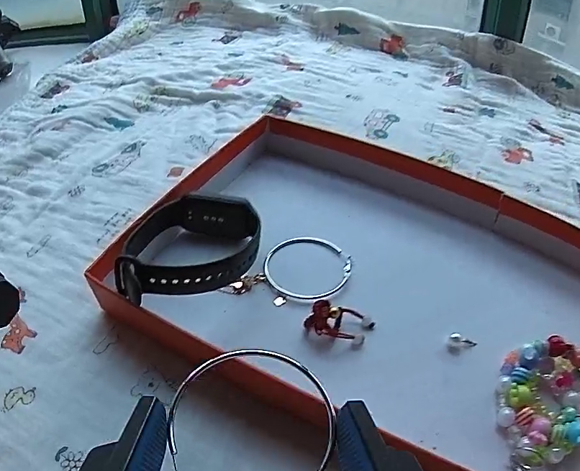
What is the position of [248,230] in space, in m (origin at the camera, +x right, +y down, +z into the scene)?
(-0.025, -0.003, 0.269)

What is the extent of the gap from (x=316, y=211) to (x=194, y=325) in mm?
117

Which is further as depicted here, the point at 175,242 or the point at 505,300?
the point at 175,242

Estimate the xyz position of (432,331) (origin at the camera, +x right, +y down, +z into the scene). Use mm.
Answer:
(79, 51, 230)

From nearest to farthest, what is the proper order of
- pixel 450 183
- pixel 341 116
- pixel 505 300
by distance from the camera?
pixel 505 300 → pixel 450 183 → pixel 341 116

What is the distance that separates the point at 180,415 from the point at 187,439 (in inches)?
0.49

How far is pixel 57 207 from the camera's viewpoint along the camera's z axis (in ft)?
0.999

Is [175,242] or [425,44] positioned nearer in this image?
[175,242]

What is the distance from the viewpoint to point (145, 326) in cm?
21.2

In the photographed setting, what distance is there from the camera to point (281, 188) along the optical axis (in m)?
0.317

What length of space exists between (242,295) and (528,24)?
1.695 ft

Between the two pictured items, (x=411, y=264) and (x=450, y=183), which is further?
(x=450, y=183)

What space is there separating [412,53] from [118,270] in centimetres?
46.3

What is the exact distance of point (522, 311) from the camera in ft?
0.793

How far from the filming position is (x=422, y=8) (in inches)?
20.50

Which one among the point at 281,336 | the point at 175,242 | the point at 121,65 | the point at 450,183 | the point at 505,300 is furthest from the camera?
the point at 121,65

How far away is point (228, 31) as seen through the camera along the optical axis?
1.806 ft

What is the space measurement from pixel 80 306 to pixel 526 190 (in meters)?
0.346

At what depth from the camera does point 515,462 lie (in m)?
0.174

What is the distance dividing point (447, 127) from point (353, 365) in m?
0.273

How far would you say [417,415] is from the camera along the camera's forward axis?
19.5 centimetres

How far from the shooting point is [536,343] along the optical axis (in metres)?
0.202

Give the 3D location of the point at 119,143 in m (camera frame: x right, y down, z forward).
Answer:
(-0.149, -0.086, 0.370)
